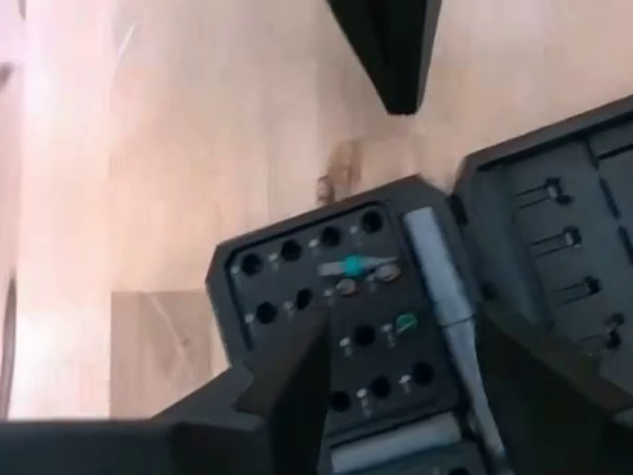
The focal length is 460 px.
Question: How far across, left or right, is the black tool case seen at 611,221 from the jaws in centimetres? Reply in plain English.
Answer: That's 7.1 centimetres right.

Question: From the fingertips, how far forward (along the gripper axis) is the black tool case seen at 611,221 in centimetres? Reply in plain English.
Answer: 4.8 centimetres forward.

